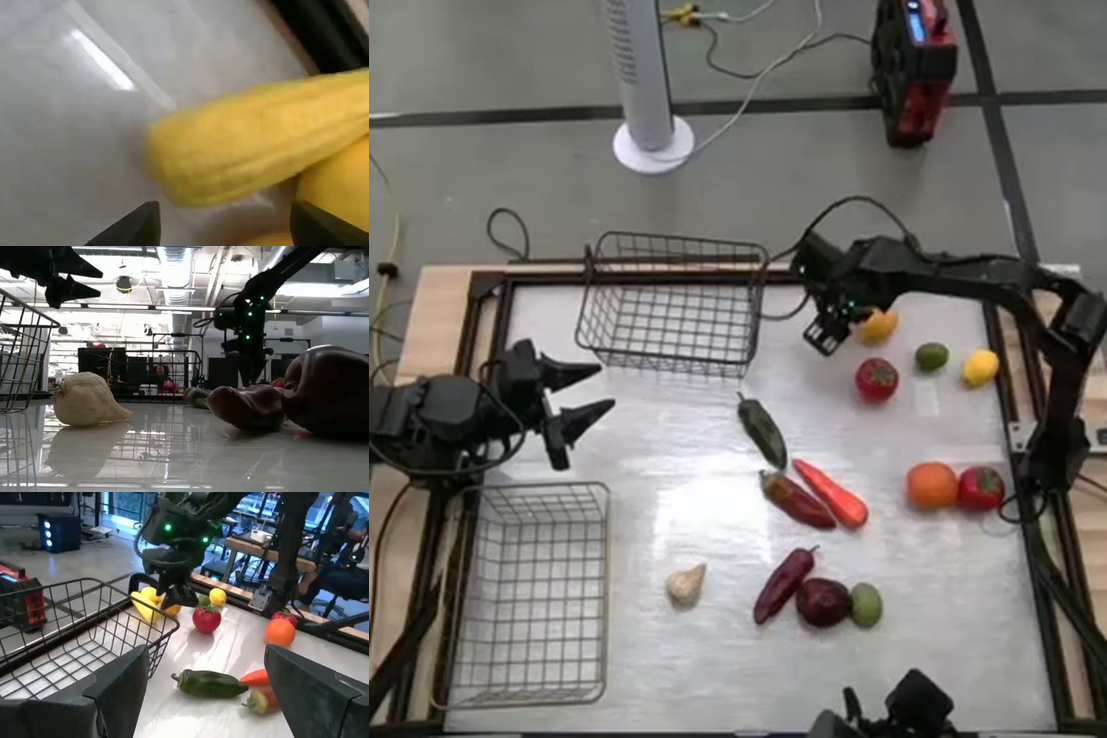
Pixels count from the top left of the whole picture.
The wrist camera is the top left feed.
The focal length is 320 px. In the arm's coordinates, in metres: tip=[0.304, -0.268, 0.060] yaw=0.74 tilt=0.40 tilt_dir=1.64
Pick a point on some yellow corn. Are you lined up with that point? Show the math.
Yellow corn: pixel (273, 135)
Going straight down, the gripper lands at: (210, 206)
Offset right in the picture ≈ 0.023 m
Offset up in the picture ≈ 0.028 m
Picture right, in the arm's axes = (cos(yaw), sin(yaw)) = (cos(0.74), sin(0.74)) = (0.738, 0.674)
Picture up, in the arm's axes = (-sin(yaw), cos(yaw)) = (-0.674, 0.738)
Move = offset right × picture right + offset up × picture up = 0.023 × (0.738, 0.674) + 0.028 × (-0.674, 0.738) = (-0.002, 0.036) m
New position = tip + move = (0.304, -0.268) + (-0.002, 0.036) = (0.302, -0.232) m
Length of the move = √((-0.002)² + 0.036²) = 0.036 m
Lined up (within 0.02 m)? 0.036 ≥ 0.02, so no
